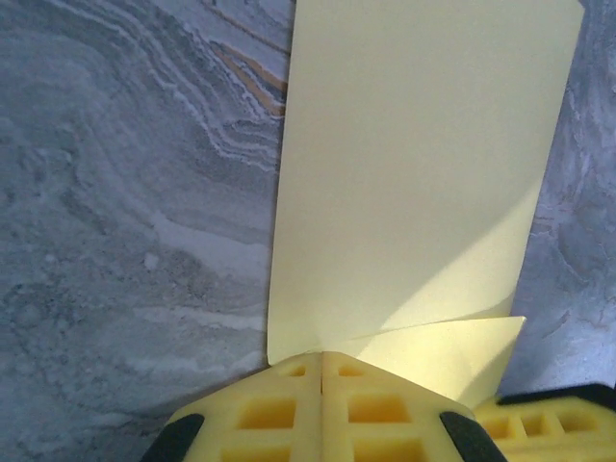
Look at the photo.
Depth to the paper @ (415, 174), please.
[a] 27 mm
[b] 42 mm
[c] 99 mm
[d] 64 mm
[c] 99 mm
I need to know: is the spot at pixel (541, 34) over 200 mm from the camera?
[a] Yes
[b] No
[b] No
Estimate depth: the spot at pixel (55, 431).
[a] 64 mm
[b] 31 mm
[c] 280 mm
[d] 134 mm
[a] 64 mm
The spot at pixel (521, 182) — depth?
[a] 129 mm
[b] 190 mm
[a] 129 mm
